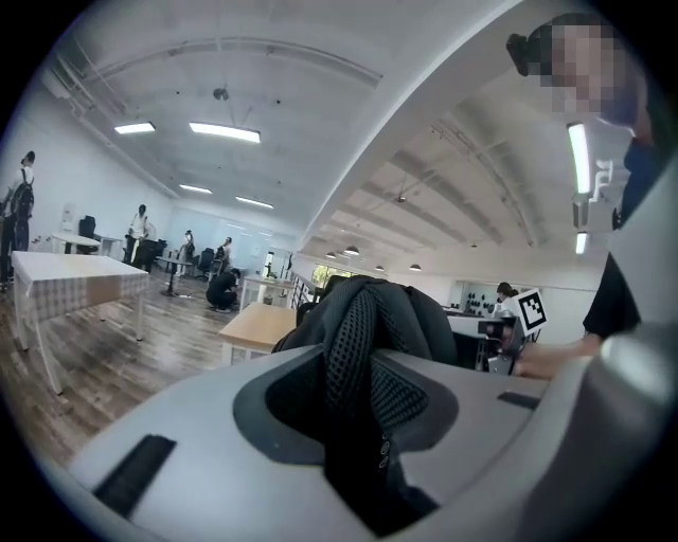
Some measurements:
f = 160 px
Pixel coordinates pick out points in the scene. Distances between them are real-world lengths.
Pixel column 428, row 176 and pixel column 204, row 365 sit about 472cm from each other.
The camera sees pixel column 379, row 211 at a depth of 544cm.
Straight-line distance, pixel column 199, row 325 to pixel column 379, row 211: 577cm.
In this photo, of pixel column 415, row 168 and pixel column 391, row 228, the one closer to the camera is pixel column 415, row 168.
Comparing pixel column 222, row 320 and pixel column 204, row 365, the more distant object is pixel column 222, row 320.
From where the picture was taken, pixel column 199, row 325 is about 187cm away.
Pixel column 428, row 176 sits 290cm from the camera.
In the real scene, pixel column 391, row 228 and pixel column 415, row 168 are separated by 345cm, point to point.
